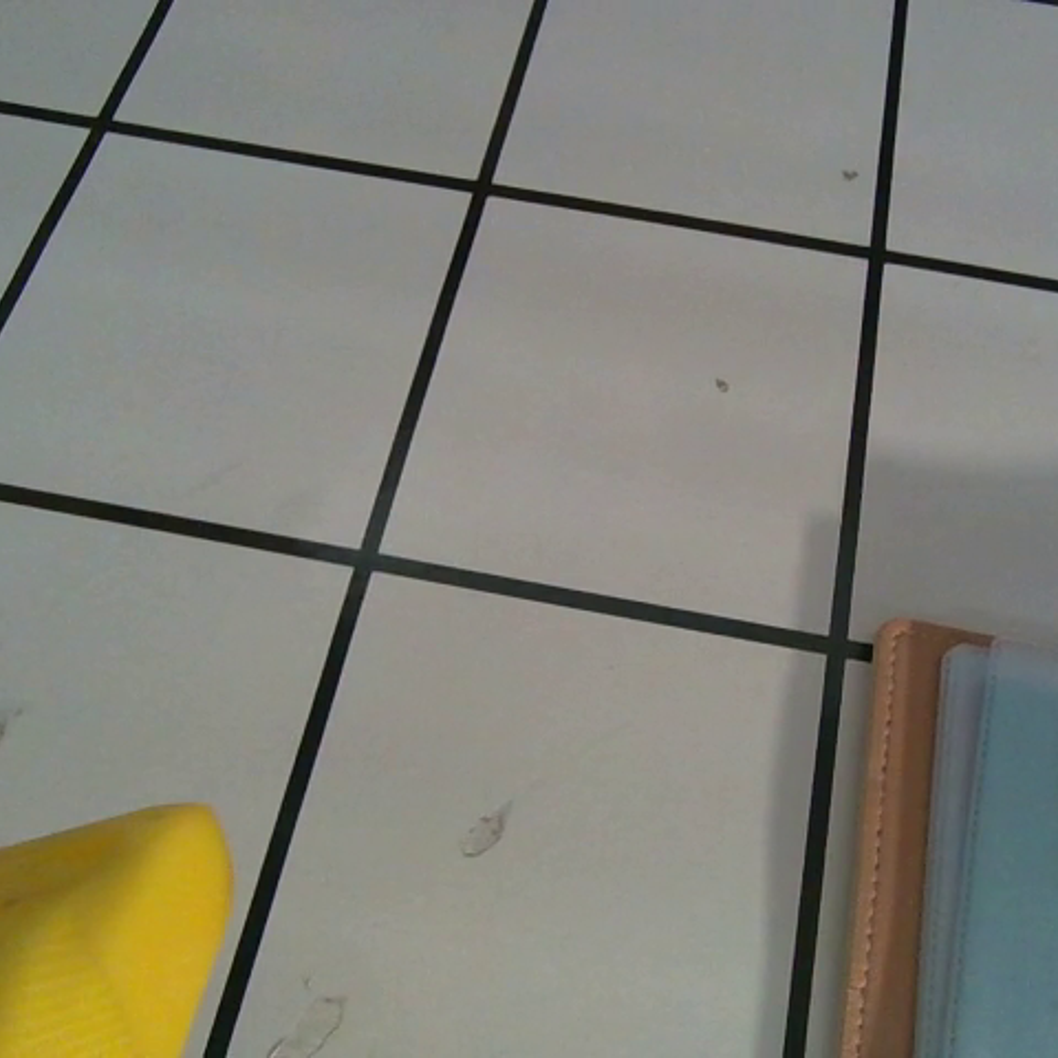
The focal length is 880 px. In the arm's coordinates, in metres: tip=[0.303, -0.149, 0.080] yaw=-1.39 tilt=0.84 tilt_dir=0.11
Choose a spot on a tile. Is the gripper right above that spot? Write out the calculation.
Tile: at (210, 347)
Going straight down, the gripper lands at: (626, 862)
Error right in the image ≈ -0.096 m
Error up in the image ≈ 0.111 m
Image right, in the arm's axes = (cos(yaw), sin(yaw)) = (cos(-1.39), sin(-1.39)) = (0.180, -0.984)
Image up, in the arm's axes = (-sin(yaw), cos(yaw)) = (0.984, 0.180)
Move = error right × image right + error up × image up = -0.096 × (0.180, -0.984) + 0.111 × (0.984, 0.180) = (0.092, 0.114) m
New position = tip + move = (0.303, -0.149) + (0.092, 0.114) = (0.395, -0.035) m
Distance to move = √(0.092² + 0.114²) = 0.146 m
Lined up (within 0.02 m)? 0.146 ≥ 0.02, so no
